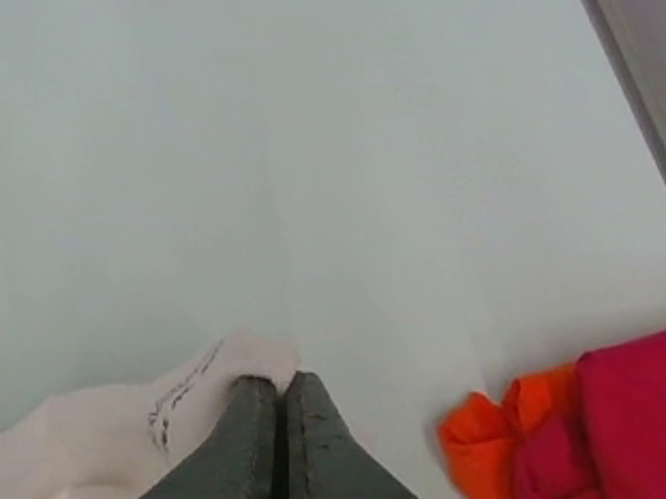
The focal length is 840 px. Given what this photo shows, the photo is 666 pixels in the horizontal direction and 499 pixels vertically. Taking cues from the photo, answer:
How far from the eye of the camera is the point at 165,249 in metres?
0.493

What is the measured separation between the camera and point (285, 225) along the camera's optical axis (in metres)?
0.507

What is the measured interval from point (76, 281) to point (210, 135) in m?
0.123

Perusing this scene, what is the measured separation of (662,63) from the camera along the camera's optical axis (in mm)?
601

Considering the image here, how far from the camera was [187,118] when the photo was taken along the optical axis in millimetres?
527

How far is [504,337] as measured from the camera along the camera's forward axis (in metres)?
0.497

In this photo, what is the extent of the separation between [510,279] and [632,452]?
0.131 metres

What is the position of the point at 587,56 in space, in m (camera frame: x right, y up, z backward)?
(0.171, 0.129, -0.579)

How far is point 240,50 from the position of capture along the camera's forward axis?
1.805 feet

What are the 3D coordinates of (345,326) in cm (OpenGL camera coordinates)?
(0.7, -4.5, -48.8)

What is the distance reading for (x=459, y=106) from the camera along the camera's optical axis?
0.552 meters

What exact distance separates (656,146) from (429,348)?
0.224 m

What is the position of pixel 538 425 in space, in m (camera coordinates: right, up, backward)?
(0.108, -0.092, -0.441)

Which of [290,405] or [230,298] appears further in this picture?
[230,298]

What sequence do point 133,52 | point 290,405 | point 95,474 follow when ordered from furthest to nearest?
point 133,52
point 95,474
point 290,405

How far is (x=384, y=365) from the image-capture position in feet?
1.582

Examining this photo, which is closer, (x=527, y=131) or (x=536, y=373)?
(x=536, y=373)

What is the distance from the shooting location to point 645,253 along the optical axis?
1.732ft

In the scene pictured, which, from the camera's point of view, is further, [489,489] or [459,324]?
[459,324]

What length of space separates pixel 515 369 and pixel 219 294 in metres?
0.177

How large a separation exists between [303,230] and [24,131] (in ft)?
0.601

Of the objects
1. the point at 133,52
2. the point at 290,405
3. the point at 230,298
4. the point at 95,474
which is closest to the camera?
the point at 290,405

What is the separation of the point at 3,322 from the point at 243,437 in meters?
0.401
